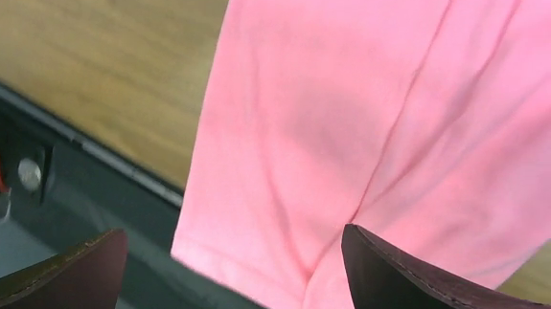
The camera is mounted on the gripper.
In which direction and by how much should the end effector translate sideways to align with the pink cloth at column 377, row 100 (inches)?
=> right: 3.1 inches
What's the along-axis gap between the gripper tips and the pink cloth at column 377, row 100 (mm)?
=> 94 millimeters
